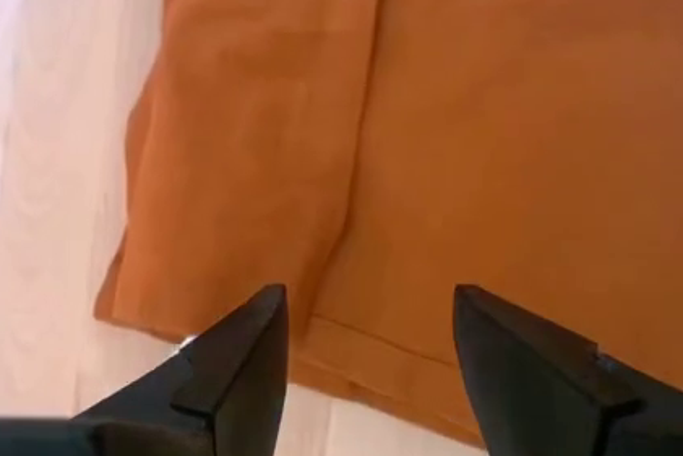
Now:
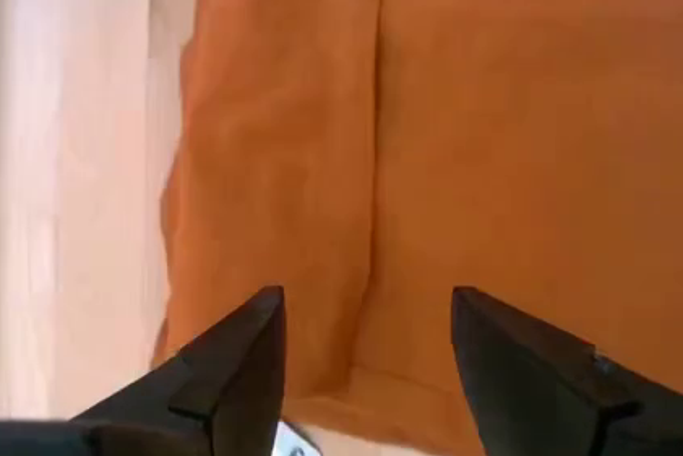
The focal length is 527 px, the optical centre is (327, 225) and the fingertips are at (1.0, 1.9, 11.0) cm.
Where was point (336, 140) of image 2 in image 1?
[326, 76]
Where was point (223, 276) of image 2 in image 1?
[190, 206]
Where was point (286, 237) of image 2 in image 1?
[262, 170]
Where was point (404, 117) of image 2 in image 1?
[401, 61]
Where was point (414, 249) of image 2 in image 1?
[396, 200]
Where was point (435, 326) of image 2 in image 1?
[407, 283]
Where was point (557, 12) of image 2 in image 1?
out of view
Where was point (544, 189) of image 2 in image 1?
[535, 153]
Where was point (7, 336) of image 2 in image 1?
out of view
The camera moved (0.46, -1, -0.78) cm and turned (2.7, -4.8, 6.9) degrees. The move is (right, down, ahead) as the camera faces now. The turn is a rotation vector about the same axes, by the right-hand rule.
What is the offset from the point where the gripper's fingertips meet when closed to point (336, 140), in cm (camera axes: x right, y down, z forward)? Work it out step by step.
Match in image 1: (326, 76)
Lens distortion: small
With the camera's turn undone = (326, 76) rotated by (-2.7, 4.8, -6.9) degrees = (354, 101)
Disparity in y = 101 - 140 = -39 px
Pixels from centre = 101 - 225 = -124 px
Depth = (focal length * move down - pixels from centre * move ahead) / disparity = (527 * (-1) - (-124) * (-0.78)) / (-39) = (-527 - 96.72) / (-39) = -623.72 / (-39) = 16.0 cm
Right of the camera = (x - centre x) * depth / focal length = (336 - 327) * 16.0 / 527 = 0.3 cm
Down from the camera = (y - centre y) * depth / focal length = (140 - 225) * 16.0 / 527 = -2.6 cm
Offset = (right, down, depth) - fingertips = (0.3, -2.6, 16.0) - (1.0, 1.9, 11.0) = (-0.7, -4.5, 5.0) cm
Between the fingers? no
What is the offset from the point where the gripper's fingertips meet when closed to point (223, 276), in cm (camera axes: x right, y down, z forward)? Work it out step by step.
Match in image 1: (190, 206)
Lens distortion: small
With the camera's turn undone = (190, 206) rotated by (-2.7, 4.8, -6.9) degrees = (236, 245)
Disparity in y = 245 - 276 = -31 px
Pixels from centre = 245 - 225 = 20 px
Depth = (focal length * move down - pixels from centre * move ahead) / disparity = (527 * (-1) - 20 * (-0.78)) / (-31) = (-527 - (-15.6)) / (-31) = -511.4 / (-31) = 16.5 cm
Right of the camera = (x - centre x) * depth / focal length = (223 - 327) * 16.5 / 527 = -3.3 cm
Down from the camera = (y - centre y) * depth / focal length = (276 - 225) * 16.5 / 527 = 1.6 cm
Offset = (right, down, depth) - fingertips = (-3.3, 1.6, 16.5) - (1.0, 1.9, 11.0) = (-4.3, -0.3, 5.5) cm
Between the fingers? no
